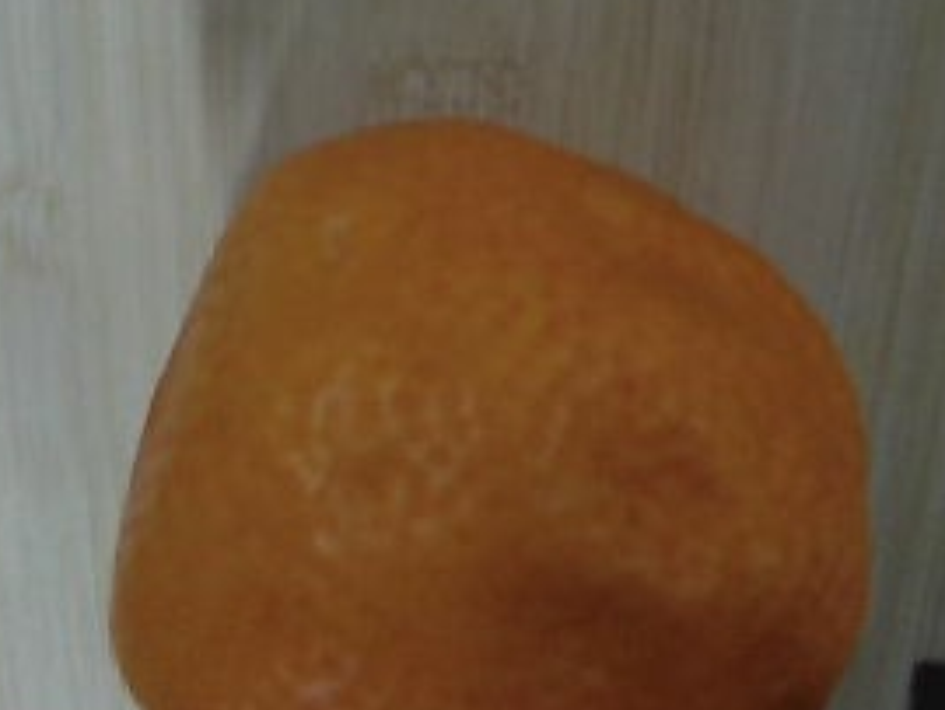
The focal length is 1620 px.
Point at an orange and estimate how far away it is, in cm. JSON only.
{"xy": [488, 571], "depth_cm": 13.6}
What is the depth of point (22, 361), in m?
0.207
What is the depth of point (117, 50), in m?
0.184
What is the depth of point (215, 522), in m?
0.146
